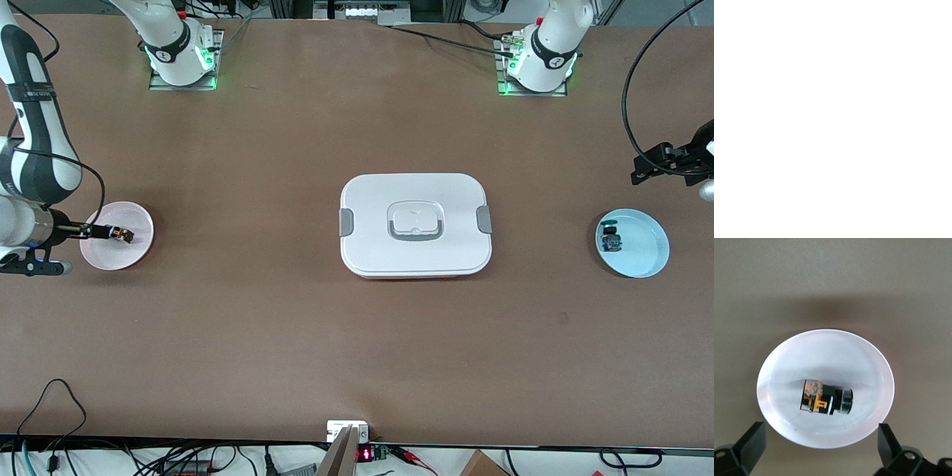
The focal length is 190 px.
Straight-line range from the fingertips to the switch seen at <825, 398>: 8.0 centimetres.
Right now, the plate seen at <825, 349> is 11.5 centimetres from the gripper tips.
